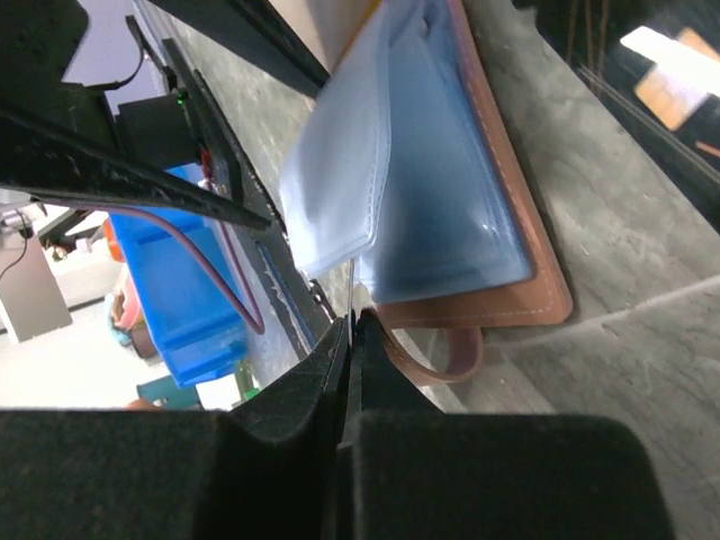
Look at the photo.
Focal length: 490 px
(1) Measure the straight-line distance from the spot at pixel <521, 282> to the holder @ <699, 114>. (in m) Leave out the unit.
Solution: 0.056
(2) What's the depth of the holder @ <699, 114> in this frame (m)? Leave out the unit.
Solution: 0.064
(3) What depth would a depth sensor at the camera report for the spot at pixel <18, 147> (m)? Leave out the unit.
Solution: 0.106
(4) Which is closer to where the photo was taken from, the spot at pixel <521, 282> or the spot at pixel <388, 484>?
Solution: spot at pixel <388, 484>
(5) How far off is the spot at pixel <311, 302> from whoever took this picture (m)? Leave out the unit.
Solution: 0.322
(6) Taking 0.098 m as the threshold, is the spot at pixel <295, 74> beyond it from the camera?
Solution: Yes.
(7) Checking: how far is the spot at pixel <478, 361> from my camera right now (m)? Leave out the unit.
Solution: 0.144
